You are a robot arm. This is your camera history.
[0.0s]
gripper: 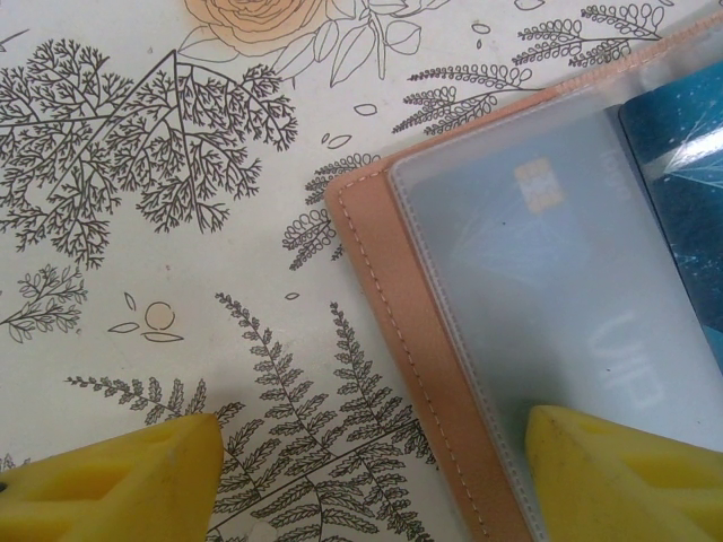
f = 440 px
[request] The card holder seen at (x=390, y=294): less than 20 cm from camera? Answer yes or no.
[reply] Yes
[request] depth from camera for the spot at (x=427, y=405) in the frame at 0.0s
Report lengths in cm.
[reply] 9.9
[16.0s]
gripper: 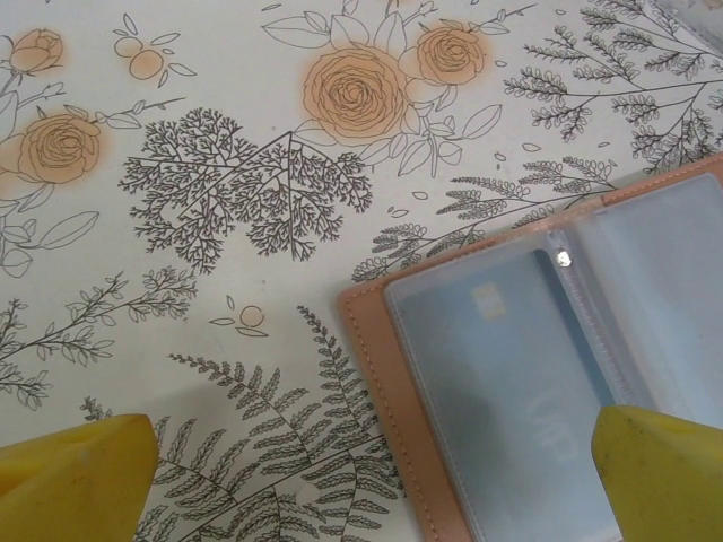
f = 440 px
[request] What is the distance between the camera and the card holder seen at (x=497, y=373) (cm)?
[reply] 13.9
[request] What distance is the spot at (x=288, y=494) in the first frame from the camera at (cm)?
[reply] 10.4
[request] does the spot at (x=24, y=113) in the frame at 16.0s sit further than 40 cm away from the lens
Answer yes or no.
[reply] No
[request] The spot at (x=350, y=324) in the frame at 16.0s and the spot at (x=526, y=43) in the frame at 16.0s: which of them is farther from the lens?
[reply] spot at (x=526, y=43) in the frame at 16.0s
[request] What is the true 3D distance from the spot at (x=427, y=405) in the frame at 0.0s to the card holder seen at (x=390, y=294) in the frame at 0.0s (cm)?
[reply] 2.7
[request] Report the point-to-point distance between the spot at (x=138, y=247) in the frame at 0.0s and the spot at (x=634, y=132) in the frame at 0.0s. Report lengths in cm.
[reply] 11.9
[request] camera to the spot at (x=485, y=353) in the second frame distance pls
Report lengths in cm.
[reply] 14.0
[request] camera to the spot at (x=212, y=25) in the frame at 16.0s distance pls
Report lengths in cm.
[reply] 16.6
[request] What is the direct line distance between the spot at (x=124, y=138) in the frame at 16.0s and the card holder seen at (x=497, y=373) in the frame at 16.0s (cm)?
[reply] 15.0
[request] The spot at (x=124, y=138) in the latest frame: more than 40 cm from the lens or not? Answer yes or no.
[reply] No
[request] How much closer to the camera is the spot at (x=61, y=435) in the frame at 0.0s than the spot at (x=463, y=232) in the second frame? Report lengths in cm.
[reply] 4.9
